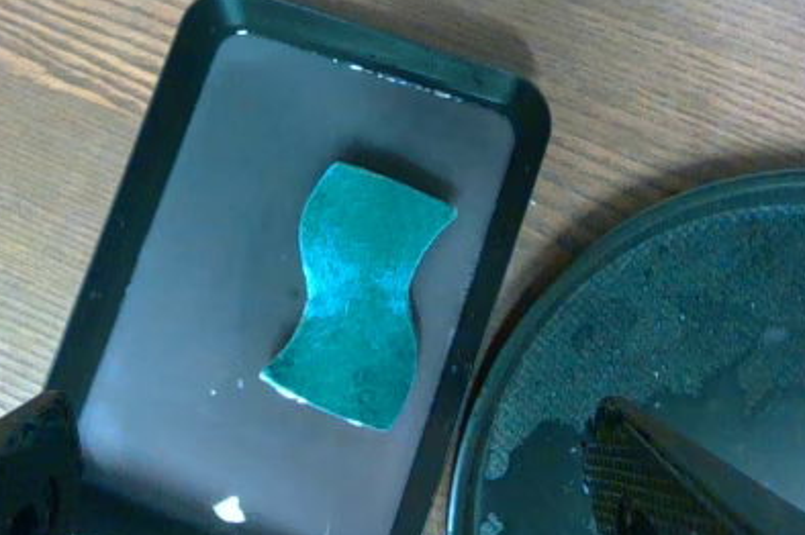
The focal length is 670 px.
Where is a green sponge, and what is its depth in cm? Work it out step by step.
Location: (342, 368)
Opposite edges: (328, 412), (389, 178)
Apparent size = √((389 - 328)² + (412 - 178)²) = 242 px
Actual size ≈ 11.4 cm
Distance from the camera = focal length × actual size / apparent size = 670 × 11.4 / 242 = 31.6 cm
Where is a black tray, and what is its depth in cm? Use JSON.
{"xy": [293, 92], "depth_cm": 36.1}
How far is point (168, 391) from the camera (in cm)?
34.5
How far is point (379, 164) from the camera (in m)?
0.354
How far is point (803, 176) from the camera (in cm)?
33.4
